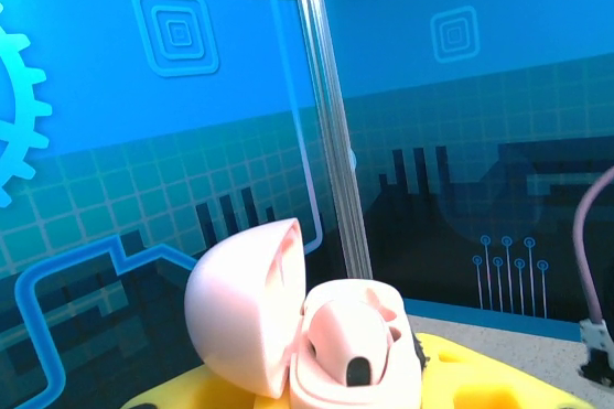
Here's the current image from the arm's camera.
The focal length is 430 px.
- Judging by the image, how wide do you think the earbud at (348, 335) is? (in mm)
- About 13 mm.
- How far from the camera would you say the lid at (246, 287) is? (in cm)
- About 6.3 cm.
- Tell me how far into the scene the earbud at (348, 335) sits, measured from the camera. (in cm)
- About 6.3 cm.
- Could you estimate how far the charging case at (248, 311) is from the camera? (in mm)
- About 61 mm.
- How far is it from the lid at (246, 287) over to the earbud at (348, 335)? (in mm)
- About 17 mm.
